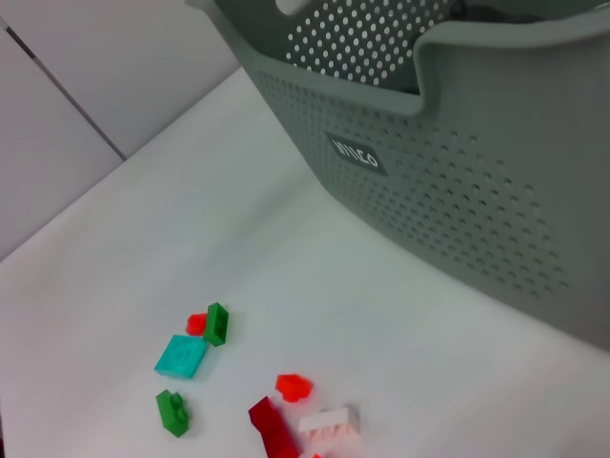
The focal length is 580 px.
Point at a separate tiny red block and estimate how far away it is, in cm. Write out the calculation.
Location: (293, 386)
Opposite edges: (276, 380), (307, 395)
Size in pixels = sqrt((307 - 276)^2 + (395 - 380)^2) = 34 px
True size ≈ 2.1 cm
Distance from the camera = focal length * true size / size in pixels = 580 * 2.1 / 34 = 35.8 cm
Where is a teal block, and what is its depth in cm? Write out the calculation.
Location: (183, 355)
Opposite edges: (171, 376), (191, 337)
Size in pixels = sqrt((191 - 171)^2 + (376 - 337)^2) = 44 px
True size ≈ 3.2 cm
Distance from the camera = focal length * true size / size in pixels = 580 * 3.2 / 44 = 42.2 cm
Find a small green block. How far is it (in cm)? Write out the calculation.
Location: (174, 419)
Opposite edges: (165, 390), (179, 435)
Size in pixels = sqrt((179 - 165)^2 + (435 - 390)^2) = 47 px
True size ≈ 3.4 cm
Distance from the camera = focal length * true size / size in pixels = 580 * 3.4 / 47 = 42.0 cm
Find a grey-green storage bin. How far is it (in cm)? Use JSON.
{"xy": [479, 172], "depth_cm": 24.0}
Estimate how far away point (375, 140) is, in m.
0.294
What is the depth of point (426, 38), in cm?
19.0
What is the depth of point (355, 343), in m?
0.369
